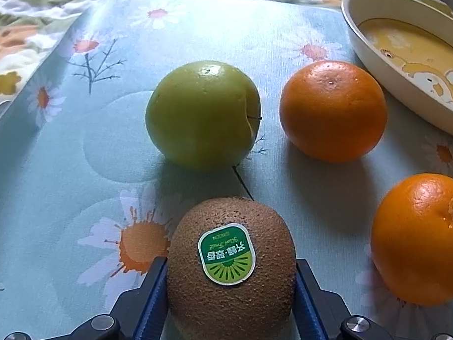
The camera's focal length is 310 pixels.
whats closer to the camera the kiwi or the cream bowl
kiwi
distance camera the green oval sticker
Measure in inches. A rough figure will do. Leave out the unit.
4
